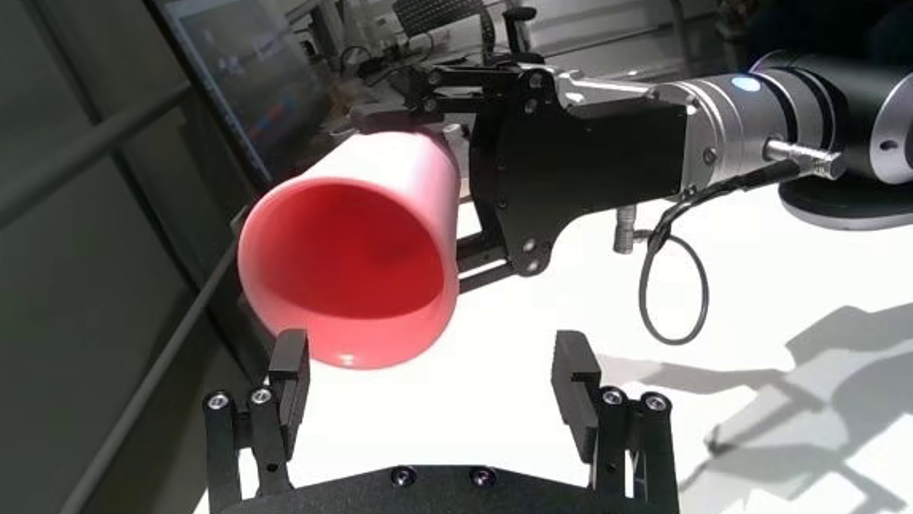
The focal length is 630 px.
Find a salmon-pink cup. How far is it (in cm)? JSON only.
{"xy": [349, 244], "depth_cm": 24.1}
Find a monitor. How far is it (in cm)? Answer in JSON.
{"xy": [229, 35], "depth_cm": 116.9}
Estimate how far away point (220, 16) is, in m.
1.167
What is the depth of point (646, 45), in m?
3.156
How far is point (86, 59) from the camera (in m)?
1.347
